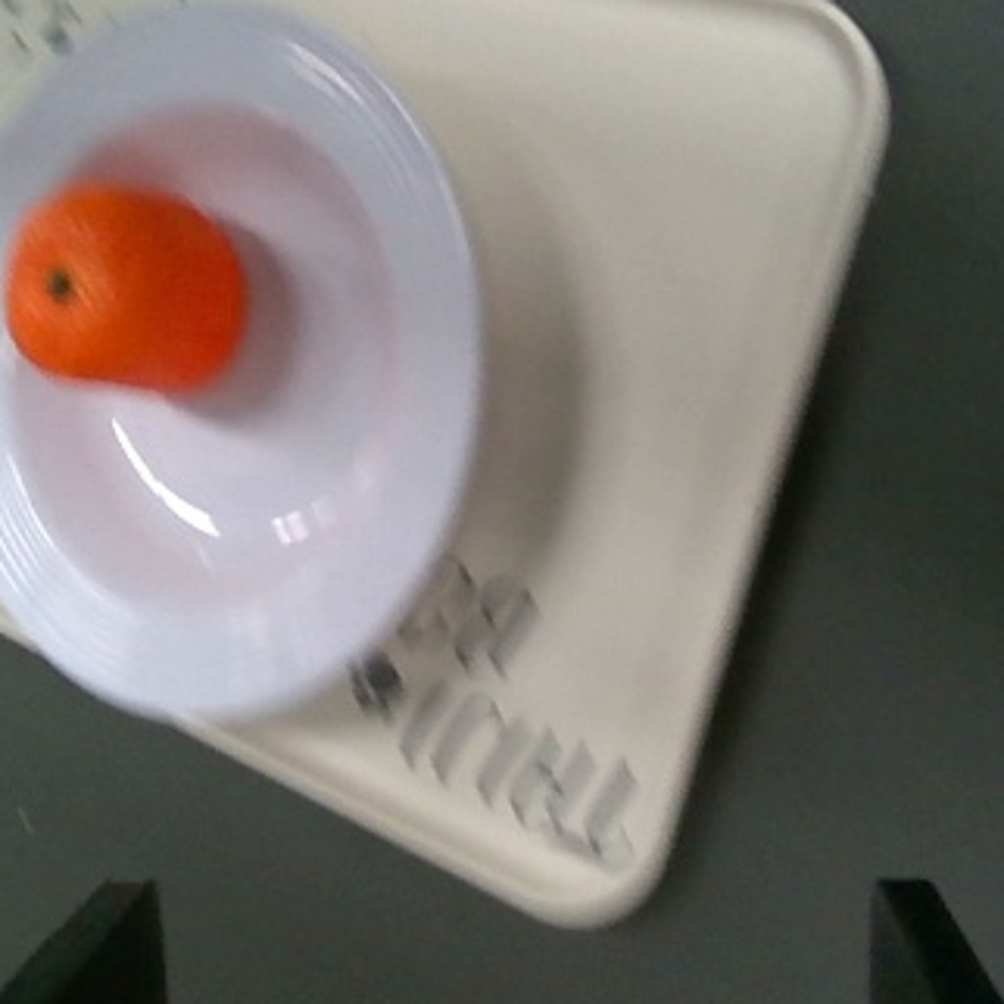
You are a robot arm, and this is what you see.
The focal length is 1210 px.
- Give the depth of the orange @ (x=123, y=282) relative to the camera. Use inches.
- 14.0 in
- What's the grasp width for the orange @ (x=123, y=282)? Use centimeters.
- 7.1 cm
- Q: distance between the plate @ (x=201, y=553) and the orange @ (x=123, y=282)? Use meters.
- 0.105 m
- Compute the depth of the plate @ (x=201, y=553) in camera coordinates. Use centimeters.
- 42.0 cm
